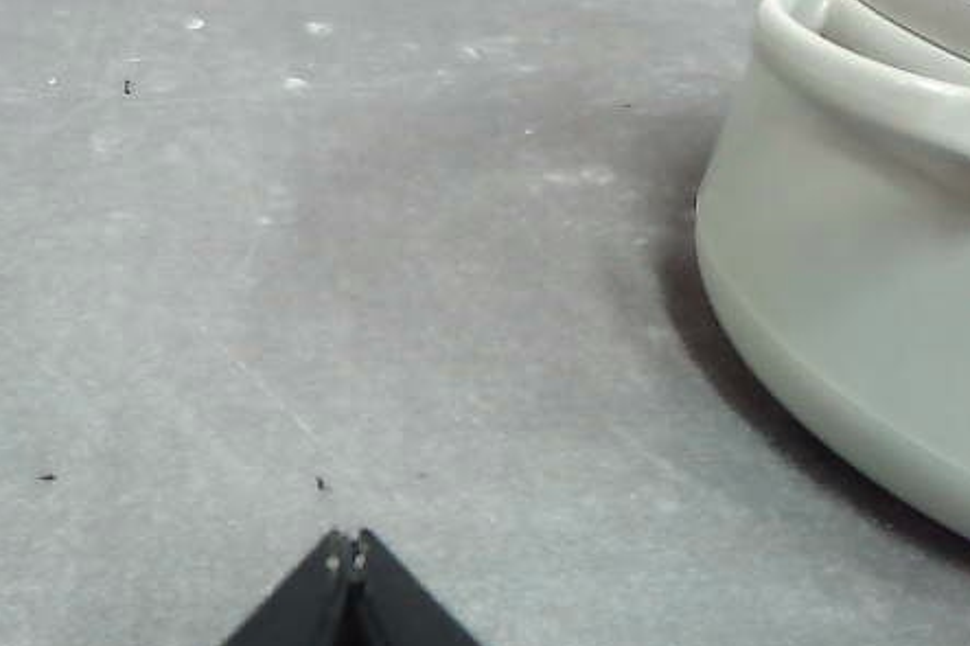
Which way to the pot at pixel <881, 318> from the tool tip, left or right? Right
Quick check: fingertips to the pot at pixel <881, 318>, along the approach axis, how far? 114 millimeters
